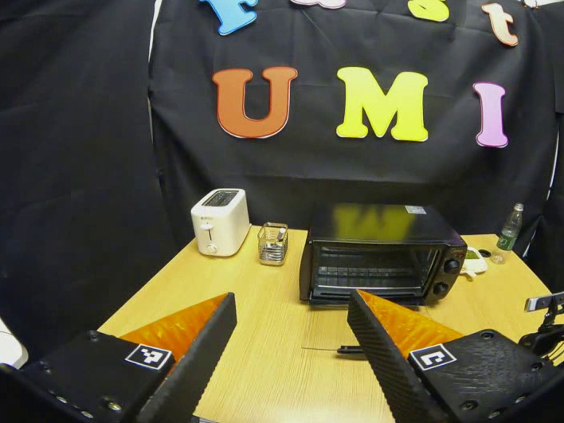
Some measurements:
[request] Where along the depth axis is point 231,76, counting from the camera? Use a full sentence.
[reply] Point 231,76 has a depth from the camera of 74.1 cm.
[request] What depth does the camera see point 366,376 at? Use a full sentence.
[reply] The depth of point 366,376 is 31.6 cm.
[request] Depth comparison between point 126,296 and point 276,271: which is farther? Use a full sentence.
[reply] As for point 126,296 and point 276,271, the farther away is point 126,296.
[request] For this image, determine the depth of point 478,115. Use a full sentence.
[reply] The scene depth at point 478,115 is 64.0 cm.
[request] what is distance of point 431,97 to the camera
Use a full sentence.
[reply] Point 431,97 appears at a camera distance of 67.5 cm.
